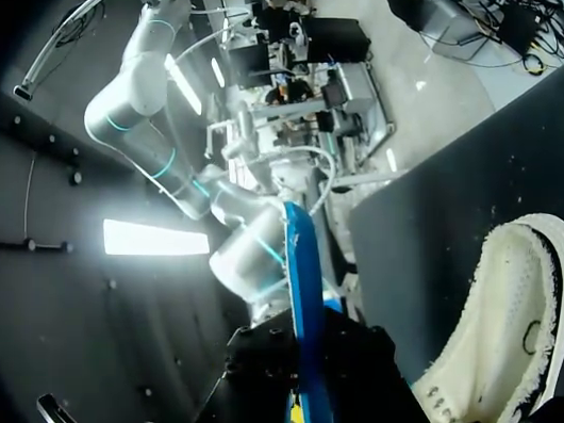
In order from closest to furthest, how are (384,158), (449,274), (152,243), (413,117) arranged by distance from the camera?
(449,274)
(413,117)
(384,158)
(152,243)

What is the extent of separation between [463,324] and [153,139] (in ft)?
1.922

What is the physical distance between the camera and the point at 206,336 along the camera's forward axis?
3.775 metres

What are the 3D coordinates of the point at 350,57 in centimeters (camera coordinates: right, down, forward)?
(56.1, -141.3, 161.5)

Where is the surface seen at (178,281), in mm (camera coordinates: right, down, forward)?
(-1794, 1143, 3408)

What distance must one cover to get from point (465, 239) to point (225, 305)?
5.360m

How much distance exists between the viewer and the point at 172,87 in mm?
3575

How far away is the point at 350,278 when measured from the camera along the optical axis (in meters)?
1.262

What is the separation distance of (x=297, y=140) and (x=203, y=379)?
185.14 inches

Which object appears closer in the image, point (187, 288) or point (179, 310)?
point (179, 310)

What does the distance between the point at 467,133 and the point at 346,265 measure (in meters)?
1.164

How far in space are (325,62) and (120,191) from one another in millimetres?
2736

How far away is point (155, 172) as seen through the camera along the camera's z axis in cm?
48.9

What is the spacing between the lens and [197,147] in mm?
4593

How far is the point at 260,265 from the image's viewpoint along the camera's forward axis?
348 mm

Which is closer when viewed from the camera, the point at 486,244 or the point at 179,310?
the point at 486,244

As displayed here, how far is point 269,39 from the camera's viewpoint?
2.643m

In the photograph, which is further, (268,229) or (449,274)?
(268,229)

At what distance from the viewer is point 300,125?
369.6 cm

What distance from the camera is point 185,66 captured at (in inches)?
153.25

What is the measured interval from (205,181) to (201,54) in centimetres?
586.4

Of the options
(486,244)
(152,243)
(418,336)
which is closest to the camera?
(486,244)

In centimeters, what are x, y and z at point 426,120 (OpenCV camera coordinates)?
(85.1, -57.6, 108.5)
